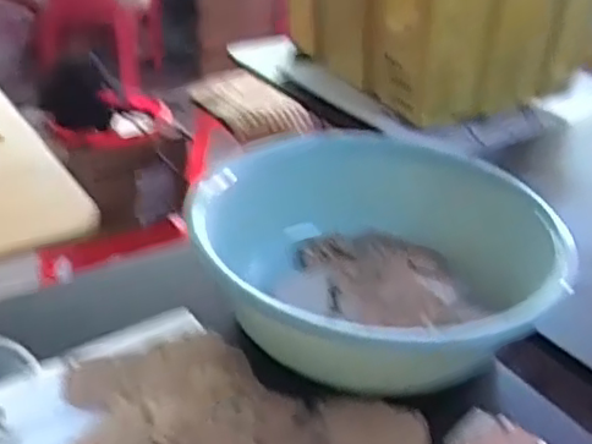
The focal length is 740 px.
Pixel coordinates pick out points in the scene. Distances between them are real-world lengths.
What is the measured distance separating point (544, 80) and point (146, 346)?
34.54 inches

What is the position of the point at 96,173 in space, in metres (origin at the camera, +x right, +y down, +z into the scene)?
(-0.407, -0.100, 1.506)

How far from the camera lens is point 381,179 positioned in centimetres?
77.9

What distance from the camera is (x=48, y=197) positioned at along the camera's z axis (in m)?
0.859

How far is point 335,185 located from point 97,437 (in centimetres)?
40.2

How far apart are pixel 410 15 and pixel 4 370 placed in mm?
769

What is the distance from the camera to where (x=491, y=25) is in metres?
1.060

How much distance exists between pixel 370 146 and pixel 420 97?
0.341 meters

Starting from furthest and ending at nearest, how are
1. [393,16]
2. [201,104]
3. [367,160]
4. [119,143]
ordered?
[201,104], [119,143], [393,16], [367,160]

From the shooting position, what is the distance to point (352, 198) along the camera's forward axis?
79.8cm

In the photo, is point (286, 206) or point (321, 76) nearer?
point (286, 206)

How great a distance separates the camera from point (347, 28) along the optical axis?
122.9 cm

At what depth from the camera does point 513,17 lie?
106.2cm

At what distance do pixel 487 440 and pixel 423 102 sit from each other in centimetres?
65.9

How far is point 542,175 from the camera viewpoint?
3.246ft

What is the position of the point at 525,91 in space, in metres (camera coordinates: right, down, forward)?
(0.364, -0.208, 1.165)

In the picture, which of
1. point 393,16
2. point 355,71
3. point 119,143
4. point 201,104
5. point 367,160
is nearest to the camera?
point 367,160

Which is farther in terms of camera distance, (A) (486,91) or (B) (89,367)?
(A) (486,91)

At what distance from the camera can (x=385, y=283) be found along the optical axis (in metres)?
0.631

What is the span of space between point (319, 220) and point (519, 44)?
0.492m

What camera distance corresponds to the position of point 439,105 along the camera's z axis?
1.077m

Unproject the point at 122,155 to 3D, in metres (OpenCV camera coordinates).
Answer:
(-0.352, -0.135, 1.502)
